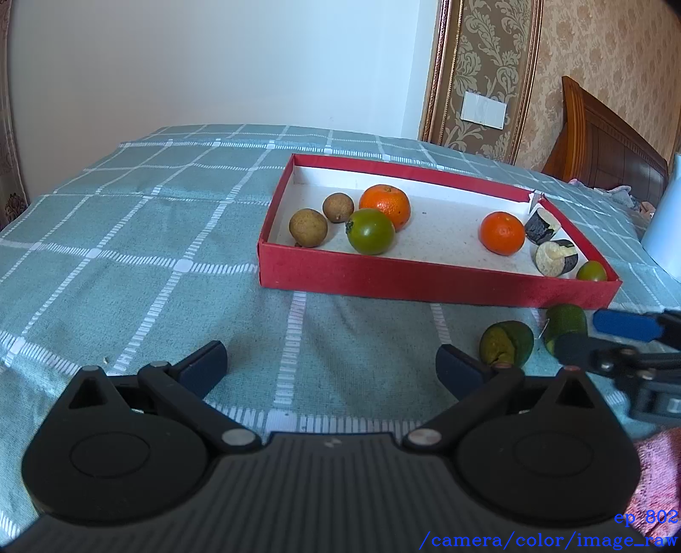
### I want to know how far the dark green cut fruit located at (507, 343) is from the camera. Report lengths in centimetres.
15.0

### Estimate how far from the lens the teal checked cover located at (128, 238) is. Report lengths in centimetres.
23.3

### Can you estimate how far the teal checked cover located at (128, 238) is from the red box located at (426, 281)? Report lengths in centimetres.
24.0

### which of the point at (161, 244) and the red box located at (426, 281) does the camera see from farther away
point at (161, 244)

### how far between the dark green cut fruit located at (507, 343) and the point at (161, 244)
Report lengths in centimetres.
25.3

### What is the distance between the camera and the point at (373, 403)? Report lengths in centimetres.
14.3

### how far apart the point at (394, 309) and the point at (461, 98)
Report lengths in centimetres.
83.3

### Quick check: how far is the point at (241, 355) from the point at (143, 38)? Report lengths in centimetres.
86.2

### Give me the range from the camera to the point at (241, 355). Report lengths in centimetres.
15.9

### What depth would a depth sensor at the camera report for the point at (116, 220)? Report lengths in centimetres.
25.3

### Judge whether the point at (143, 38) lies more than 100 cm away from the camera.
no

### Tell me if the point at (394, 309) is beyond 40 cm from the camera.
no

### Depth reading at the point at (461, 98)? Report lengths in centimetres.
76.3

